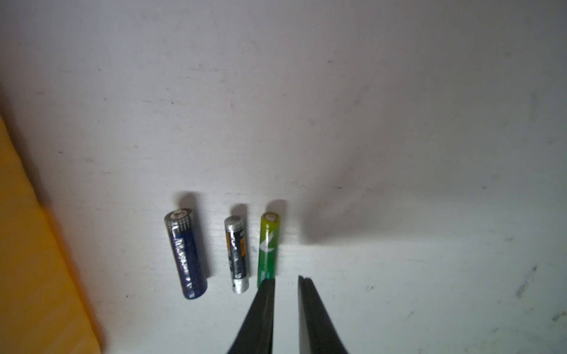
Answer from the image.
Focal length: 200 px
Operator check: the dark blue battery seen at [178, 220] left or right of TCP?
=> left
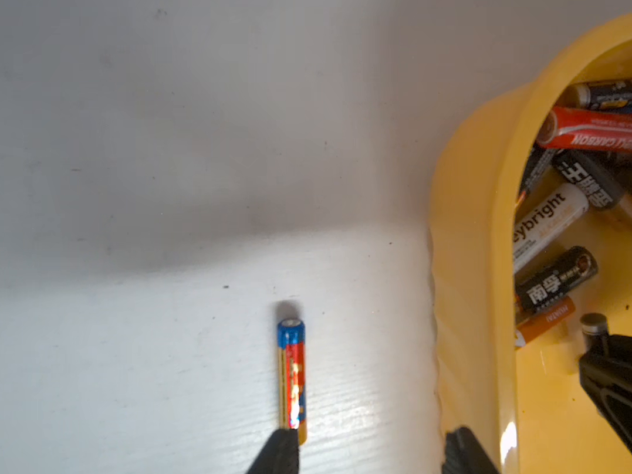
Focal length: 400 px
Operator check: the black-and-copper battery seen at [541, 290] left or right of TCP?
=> right
